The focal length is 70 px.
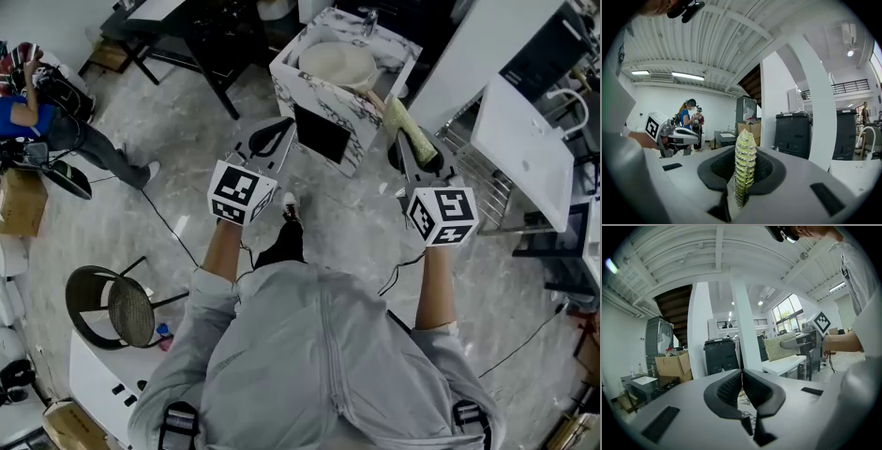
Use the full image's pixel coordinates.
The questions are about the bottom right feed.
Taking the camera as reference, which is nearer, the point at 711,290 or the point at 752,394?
the point at 752,394

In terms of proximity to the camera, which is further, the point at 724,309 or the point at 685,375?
the point at 724,309

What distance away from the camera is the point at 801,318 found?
4309 millimetres

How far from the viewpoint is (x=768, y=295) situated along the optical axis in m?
5.074

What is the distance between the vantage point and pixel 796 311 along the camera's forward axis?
4.531m

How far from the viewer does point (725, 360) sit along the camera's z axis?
1114mm

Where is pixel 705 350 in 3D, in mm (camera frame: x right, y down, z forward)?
(-649, 237, 1090)

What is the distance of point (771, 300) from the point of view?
5.608 m

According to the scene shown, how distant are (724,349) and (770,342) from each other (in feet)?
3.349

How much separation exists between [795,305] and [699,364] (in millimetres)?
7113

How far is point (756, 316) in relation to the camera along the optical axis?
21.708ft

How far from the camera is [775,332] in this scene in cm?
676.0

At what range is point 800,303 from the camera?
152.45 inches

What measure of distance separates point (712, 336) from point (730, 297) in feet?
12.120

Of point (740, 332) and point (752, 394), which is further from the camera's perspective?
point (740, 332)

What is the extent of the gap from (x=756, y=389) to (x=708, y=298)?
3.532 meters

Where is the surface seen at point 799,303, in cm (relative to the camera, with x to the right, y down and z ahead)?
(466.3, -274.2, 404.8)
